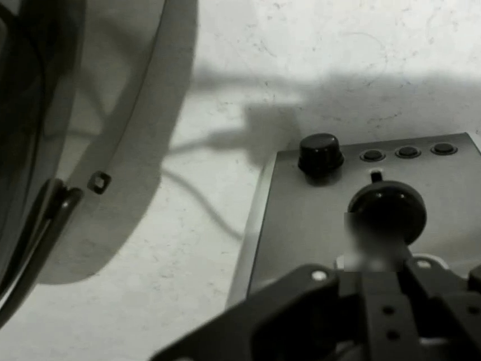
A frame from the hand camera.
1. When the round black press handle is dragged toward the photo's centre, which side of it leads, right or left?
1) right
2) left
2
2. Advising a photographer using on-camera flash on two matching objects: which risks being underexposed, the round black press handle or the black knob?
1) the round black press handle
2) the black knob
2
